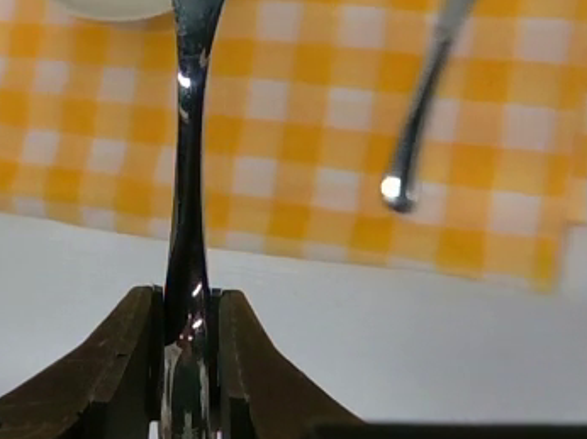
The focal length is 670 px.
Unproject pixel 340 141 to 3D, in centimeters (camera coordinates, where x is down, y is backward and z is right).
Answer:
(-4.8, -41.7, 2.8)

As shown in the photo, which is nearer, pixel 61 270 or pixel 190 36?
pixel 190 36

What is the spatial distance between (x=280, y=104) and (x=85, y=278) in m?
0.181

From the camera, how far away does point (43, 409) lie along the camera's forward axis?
78 mm

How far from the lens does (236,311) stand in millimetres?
127

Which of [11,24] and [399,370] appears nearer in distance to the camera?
[399,370]

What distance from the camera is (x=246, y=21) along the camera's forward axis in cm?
42.6

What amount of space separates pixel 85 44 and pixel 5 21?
68mm

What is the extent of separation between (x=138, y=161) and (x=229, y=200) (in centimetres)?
6.8

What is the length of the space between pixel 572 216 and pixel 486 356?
0.096 m

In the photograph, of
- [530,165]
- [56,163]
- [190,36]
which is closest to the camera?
[190,36]

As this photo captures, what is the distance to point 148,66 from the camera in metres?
0.437

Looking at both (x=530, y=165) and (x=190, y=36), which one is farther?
(x=530, y=165)

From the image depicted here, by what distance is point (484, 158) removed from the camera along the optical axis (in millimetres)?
403

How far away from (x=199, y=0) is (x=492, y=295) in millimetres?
334

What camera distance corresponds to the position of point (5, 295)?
1.526ft

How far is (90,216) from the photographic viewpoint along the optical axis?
44.0 centimetres

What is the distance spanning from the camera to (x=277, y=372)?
0.313ft

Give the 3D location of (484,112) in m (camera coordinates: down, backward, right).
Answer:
(-0.062, -0.403, 0.110)

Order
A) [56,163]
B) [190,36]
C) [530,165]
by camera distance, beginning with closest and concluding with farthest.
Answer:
[190,36] → [530,165] → [56,163]

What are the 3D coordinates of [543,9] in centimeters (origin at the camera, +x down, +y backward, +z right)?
(-12.0, -39.8, 14.2)

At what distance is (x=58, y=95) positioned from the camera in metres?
0.446
